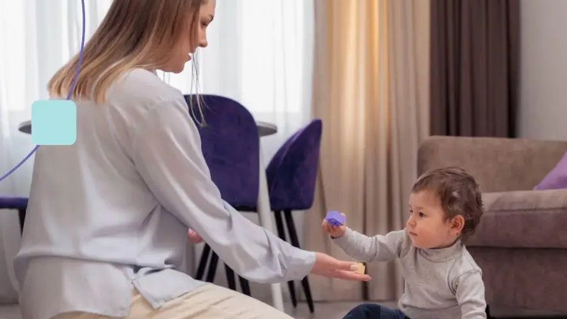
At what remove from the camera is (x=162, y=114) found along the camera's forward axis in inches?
63.4

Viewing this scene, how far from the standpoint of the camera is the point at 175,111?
162cm

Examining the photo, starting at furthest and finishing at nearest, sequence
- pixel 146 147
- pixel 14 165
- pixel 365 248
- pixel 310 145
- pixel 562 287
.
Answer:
pixel 14 165
pixel 310 145
pixel 562 287
pixel 365 248
pixel 146 147

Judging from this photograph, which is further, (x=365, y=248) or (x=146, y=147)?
(x=365, y=248)

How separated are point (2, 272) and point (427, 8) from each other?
2.32 meters

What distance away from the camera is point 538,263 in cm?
262

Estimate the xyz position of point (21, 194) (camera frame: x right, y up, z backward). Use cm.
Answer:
(-117, -16, -396)

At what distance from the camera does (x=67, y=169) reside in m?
1.62

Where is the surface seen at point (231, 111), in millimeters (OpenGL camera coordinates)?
(-171, 161, -2927)

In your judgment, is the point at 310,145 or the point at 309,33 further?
the point at 309,33

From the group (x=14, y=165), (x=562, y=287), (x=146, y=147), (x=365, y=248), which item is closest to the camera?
(x=146, y=147)

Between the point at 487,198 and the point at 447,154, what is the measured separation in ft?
0.86

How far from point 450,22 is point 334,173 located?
92 cm

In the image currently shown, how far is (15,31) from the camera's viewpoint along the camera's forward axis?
13.1 ft

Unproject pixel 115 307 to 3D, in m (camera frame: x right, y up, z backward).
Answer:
(-0.30, -0.26, -1.55)

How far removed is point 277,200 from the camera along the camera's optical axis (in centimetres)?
333

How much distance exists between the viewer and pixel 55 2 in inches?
158

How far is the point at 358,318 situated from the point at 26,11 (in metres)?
2.54

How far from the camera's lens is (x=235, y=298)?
65.4 inches

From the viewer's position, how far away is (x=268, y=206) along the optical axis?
3020 millimetres

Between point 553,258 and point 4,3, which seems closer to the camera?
point 553,258

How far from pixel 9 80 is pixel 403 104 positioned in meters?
1.82

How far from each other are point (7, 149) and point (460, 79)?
2.13 m
